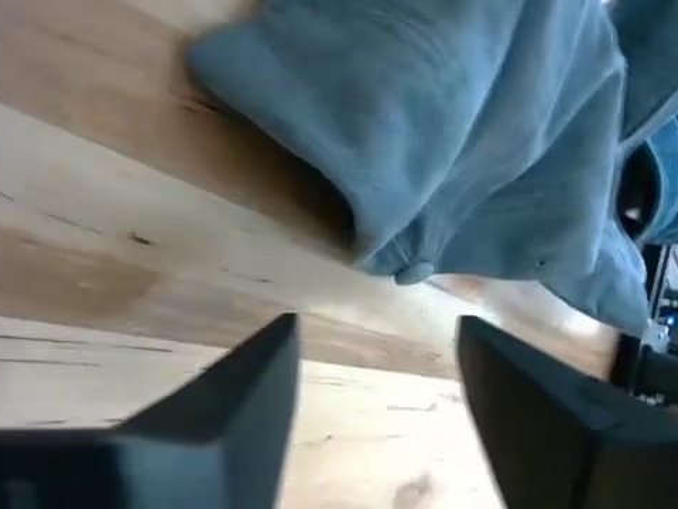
you're the gripper. is the denim cap at pixel (447,103) less than 20cm from your fingertips?

Yep

